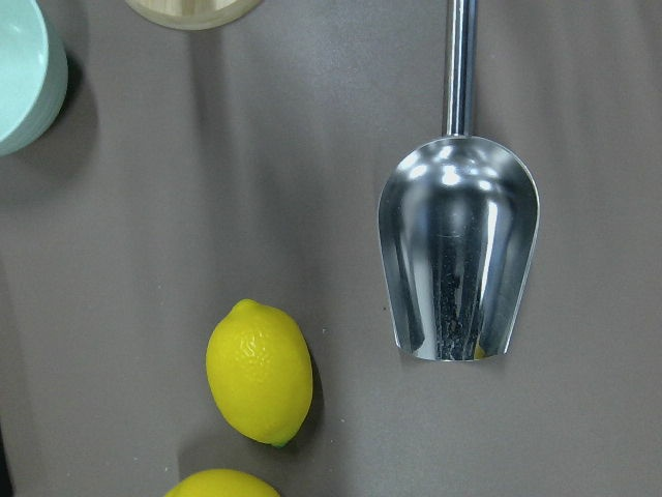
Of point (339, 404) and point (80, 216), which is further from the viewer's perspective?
point (80, 216)

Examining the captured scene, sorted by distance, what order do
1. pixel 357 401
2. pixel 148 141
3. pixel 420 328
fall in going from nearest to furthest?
1. pixel 420 328
2. pixel 357 401
3. pixel 148 141

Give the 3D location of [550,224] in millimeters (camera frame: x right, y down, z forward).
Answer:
(149, -16, 326)

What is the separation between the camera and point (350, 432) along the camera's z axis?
33.6 centimetres

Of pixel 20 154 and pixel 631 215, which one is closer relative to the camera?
pixel 631 215

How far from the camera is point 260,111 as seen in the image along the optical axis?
0.351 m

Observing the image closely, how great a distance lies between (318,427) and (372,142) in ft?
0.675

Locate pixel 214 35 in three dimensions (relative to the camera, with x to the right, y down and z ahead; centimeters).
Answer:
(-8.8, -15.7, 35.7)

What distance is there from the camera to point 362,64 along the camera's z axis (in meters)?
0.343

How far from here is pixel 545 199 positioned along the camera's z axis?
327 millimetres

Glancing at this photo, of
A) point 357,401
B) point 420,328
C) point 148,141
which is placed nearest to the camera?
point 420,328

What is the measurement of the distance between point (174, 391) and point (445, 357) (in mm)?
197

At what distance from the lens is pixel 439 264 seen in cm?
30.1

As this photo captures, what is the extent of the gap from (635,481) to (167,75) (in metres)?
0.435

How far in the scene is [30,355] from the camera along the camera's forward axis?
36.4 cm

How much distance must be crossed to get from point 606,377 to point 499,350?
0.257 ft

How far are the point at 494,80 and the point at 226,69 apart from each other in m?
0.194

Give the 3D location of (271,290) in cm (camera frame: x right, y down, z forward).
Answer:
(-4.4, 3.1, 34.6)

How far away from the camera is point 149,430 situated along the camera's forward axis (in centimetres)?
35.2

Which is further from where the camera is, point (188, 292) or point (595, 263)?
point (188, 292)

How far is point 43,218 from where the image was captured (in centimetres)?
36.7

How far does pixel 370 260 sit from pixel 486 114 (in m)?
0.130

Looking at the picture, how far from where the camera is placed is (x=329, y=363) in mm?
339
